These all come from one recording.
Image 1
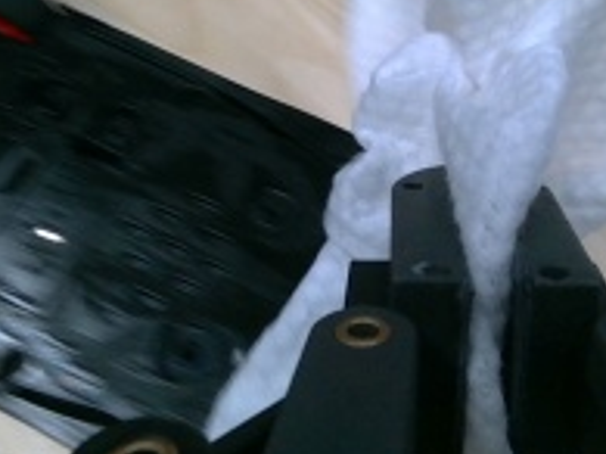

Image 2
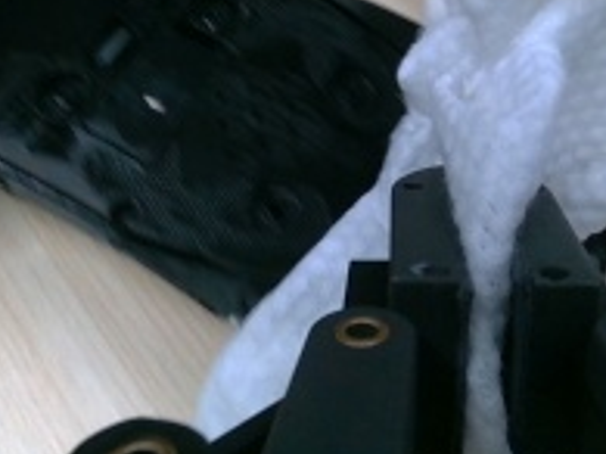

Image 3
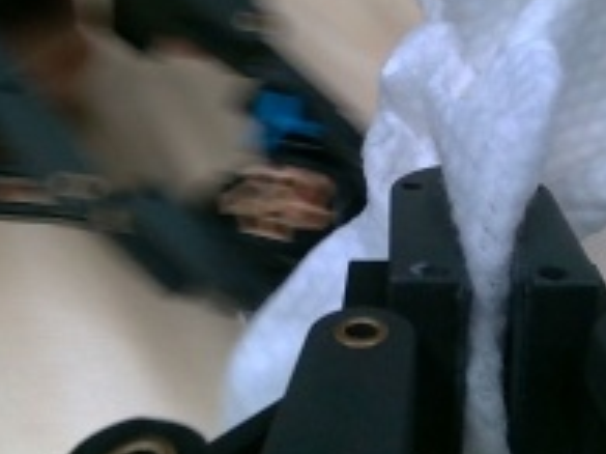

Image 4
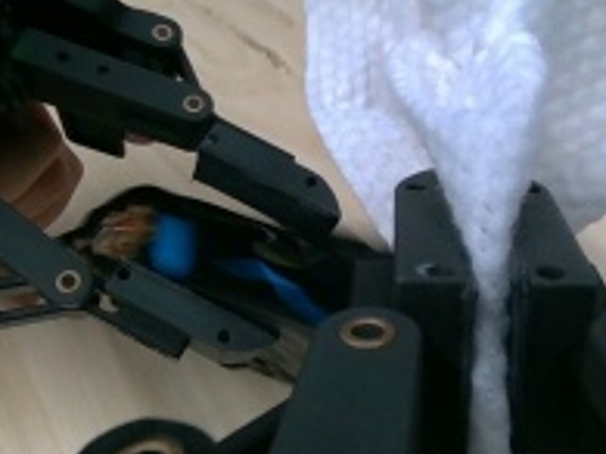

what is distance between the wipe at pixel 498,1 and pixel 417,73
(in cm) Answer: Approx. 1.7 centimeters.
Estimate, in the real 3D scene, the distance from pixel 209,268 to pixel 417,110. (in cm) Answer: Approx. 9.2 centimeters.
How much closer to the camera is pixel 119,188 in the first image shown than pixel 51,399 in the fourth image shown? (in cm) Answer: 11.9 centimeters.
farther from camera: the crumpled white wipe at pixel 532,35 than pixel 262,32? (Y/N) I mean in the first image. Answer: N.
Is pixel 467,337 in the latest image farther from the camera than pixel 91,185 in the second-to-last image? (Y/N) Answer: N.
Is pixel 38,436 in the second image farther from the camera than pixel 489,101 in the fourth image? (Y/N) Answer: Y.
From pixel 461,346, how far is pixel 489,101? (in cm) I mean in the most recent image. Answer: Approx. 3.4 centimeters.
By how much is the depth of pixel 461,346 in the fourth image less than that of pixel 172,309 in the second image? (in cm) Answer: 6.8 centimeters.
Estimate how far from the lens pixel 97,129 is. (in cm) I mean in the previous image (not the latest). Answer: Approx. 23.5 centimeters.
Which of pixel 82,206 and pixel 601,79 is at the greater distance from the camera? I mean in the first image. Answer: Pixel 82,206.
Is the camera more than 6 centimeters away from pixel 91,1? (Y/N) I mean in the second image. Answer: Y.
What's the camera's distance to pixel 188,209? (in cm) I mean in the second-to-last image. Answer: Approx. 13.8 centimeters.
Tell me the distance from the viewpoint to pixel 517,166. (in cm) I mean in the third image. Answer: Approx. 8.3 centimeters.
